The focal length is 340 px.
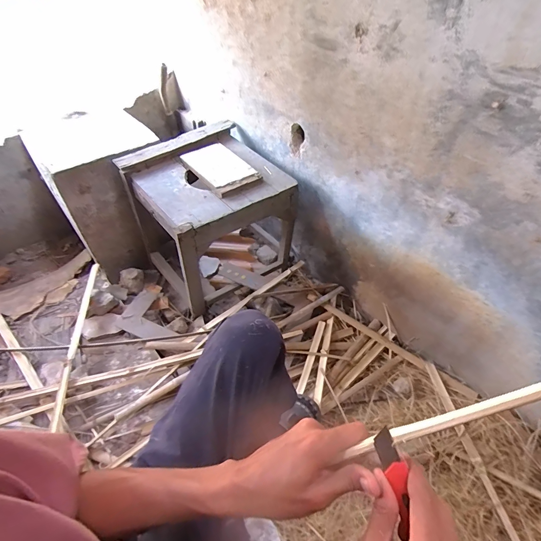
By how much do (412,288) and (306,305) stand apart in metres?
0.352

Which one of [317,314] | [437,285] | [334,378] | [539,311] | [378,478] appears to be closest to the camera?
[378,478]

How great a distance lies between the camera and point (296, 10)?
0.819m

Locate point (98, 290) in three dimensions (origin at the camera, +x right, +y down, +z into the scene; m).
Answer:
(-0.635, 0.075, 1.252)

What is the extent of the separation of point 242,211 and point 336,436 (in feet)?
2.412

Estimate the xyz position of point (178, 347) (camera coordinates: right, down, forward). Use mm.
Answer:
(-284, 239, 1046)

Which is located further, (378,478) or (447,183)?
(447,183)

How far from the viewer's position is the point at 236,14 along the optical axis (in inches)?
40.11

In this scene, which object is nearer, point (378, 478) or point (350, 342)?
point (378, 478)

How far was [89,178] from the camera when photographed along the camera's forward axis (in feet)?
3.486

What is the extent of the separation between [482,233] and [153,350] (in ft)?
3.194

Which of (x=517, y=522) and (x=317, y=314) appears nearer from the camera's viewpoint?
(x=517, y=522)

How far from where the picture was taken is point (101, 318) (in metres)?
1.168

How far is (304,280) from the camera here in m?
1.304

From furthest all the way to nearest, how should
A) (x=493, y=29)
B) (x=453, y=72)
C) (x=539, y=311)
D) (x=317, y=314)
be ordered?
(x=317, y=314) → (x=539, y=311) → (x=453, y=72) → (x=493, y=29)

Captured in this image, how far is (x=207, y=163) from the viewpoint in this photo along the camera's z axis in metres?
1.088

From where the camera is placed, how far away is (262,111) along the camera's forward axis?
44.24 inches

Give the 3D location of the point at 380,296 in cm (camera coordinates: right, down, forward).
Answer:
(37.6, 8.8, 116.0)

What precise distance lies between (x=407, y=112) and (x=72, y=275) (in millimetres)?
1242

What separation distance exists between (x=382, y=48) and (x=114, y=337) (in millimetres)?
1099

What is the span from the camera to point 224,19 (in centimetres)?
106.9

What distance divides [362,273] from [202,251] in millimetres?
520

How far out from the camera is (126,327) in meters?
1.126
